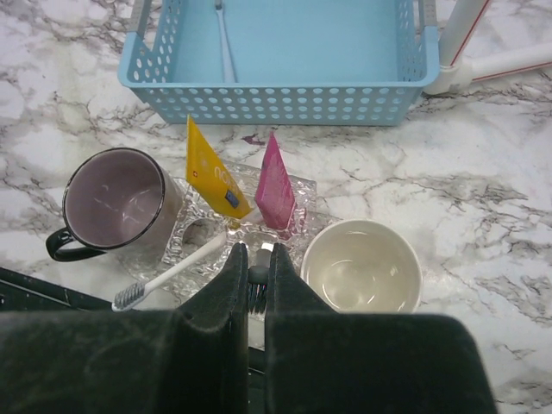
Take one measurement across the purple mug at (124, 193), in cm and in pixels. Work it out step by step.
Actual size ≈ 8.9 cm
Edge pixels: (103, 252), (140, 151)
Apparent size = √((140 − 103)² + (252 − 151)²) = 108 px
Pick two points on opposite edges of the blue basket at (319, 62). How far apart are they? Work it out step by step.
Actual size ≈ 29.5 cm
Edge pixels: (120, 62), (438, 62)
Apparent size = 438 − 120 = 318 px
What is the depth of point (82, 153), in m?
0.400
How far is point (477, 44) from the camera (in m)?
0.387
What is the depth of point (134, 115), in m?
0.407
